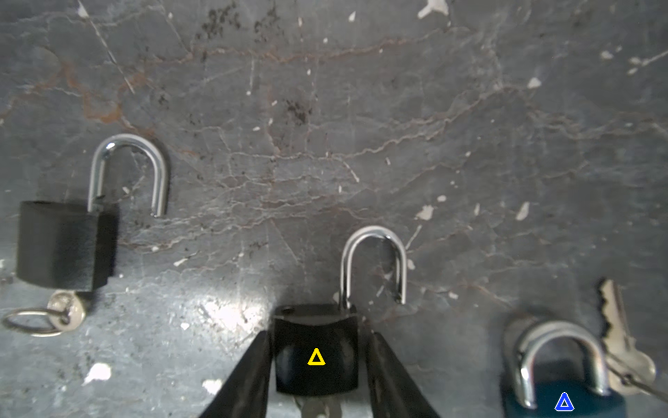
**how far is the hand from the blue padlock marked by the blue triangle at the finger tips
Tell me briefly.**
The blue padlock marked by the blue triangle is 93 mm away.

